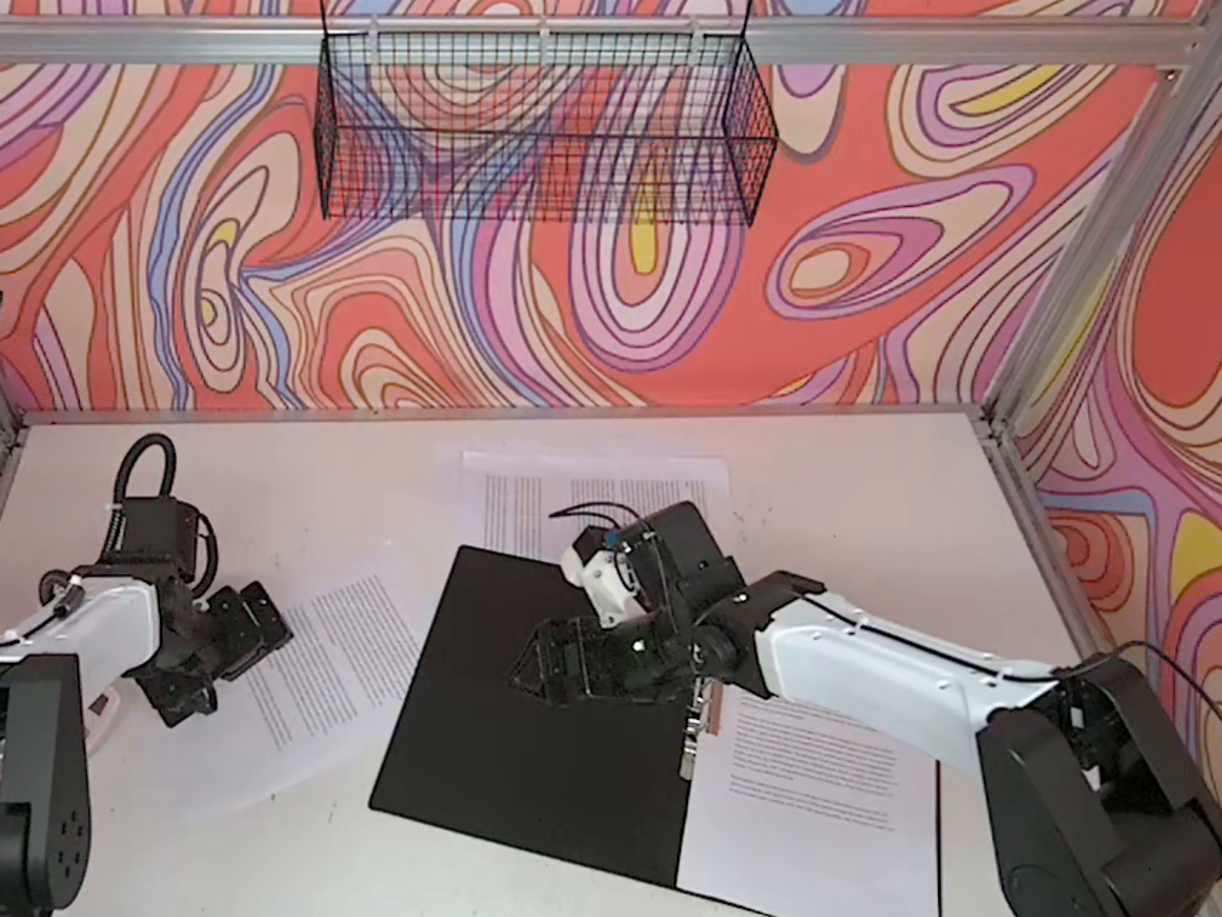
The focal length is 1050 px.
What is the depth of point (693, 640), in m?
0.711
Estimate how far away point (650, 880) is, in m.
0.884
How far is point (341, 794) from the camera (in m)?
0.934
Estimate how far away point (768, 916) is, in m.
0.863
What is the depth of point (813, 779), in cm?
94.6
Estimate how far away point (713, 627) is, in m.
0.707
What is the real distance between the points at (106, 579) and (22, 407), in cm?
63.6
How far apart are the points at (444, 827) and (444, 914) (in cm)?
7.3
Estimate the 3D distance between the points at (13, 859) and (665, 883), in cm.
56.0
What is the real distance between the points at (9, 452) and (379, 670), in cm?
55.7
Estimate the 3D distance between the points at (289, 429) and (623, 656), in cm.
61.5
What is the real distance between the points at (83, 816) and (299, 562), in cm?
56.8
